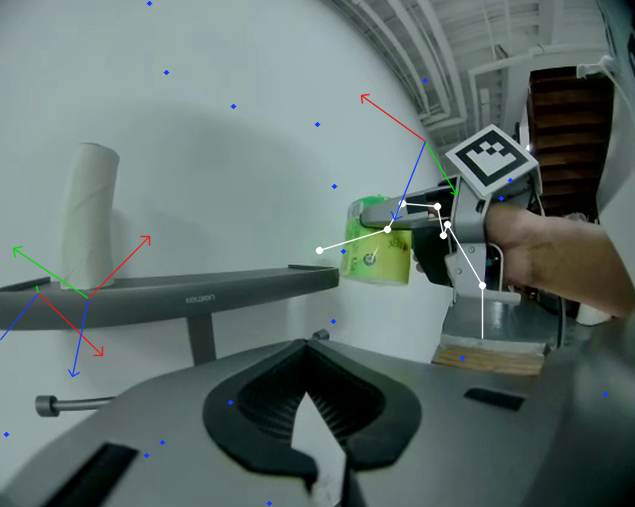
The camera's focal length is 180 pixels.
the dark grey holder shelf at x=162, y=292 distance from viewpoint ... 7.8 centimeters
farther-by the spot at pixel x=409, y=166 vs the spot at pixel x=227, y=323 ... 60.1 centimeters
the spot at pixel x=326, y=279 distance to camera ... 17.6 centimeters
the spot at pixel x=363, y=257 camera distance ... 20.8 centimeters
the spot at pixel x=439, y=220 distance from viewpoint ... 16.4 centimeters
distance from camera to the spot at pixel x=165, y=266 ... 14.7 centimeters
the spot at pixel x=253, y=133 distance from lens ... 21.9 centimeters
